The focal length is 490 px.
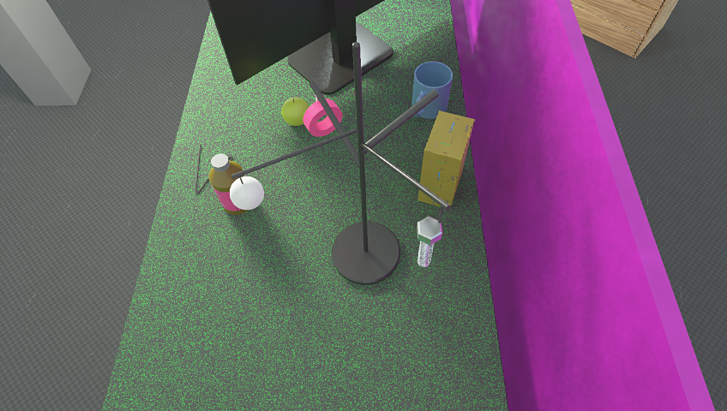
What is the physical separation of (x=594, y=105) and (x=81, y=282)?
70.98 inches

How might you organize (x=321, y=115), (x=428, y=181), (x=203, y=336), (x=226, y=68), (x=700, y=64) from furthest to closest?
(x=700, y=64) → (x=226, y=68) → (x=428, y=181) → (x=203, y=336) → (x=321, y=115)

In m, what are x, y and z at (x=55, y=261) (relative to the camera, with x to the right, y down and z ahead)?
(-1.147, 0.209, 1.815)

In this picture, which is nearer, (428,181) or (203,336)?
(203,336)

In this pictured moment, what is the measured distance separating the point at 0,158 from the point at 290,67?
1655mm

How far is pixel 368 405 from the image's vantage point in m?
0.762

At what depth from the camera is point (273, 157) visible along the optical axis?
102.9 cm

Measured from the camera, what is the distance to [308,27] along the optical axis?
1.046 meters

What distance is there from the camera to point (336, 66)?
3.797 feet

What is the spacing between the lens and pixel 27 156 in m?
2.088

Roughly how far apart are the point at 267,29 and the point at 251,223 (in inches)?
15.33

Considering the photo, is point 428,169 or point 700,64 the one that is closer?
point 428,169

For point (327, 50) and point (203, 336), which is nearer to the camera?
point (203, 336)

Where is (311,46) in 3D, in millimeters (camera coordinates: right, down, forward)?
(-127, -390, 1197)

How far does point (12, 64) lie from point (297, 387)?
2048 millimetres

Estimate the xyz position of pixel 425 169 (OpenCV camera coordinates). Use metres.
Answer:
(0.111, -0.065, 0.869)

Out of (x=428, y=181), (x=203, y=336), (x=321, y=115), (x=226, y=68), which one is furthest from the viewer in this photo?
(x=226, y=68)

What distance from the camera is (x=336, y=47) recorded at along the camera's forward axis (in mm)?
1117

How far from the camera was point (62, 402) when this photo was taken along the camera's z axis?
5.080ft

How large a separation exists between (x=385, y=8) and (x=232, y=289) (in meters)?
0.837

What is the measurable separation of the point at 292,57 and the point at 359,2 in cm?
20.6

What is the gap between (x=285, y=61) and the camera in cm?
118.6

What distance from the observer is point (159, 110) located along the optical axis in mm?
2210
